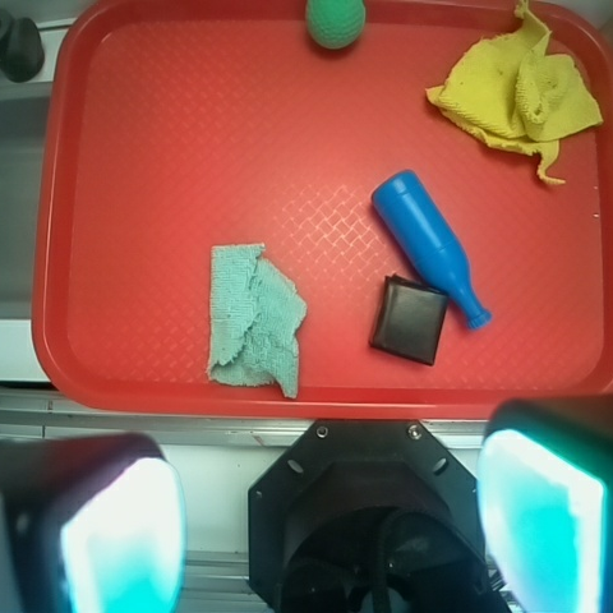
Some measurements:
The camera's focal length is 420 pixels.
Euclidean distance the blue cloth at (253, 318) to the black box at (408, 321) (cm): 9.8
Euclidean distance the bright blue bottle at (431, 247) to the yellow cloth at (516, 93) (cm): 12.8
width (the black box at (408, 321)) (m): 0.041
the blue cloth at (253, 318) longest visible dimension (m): 0.092
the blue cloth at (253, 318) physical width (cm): 6.0
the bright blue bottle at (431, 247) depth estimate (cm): 26.5
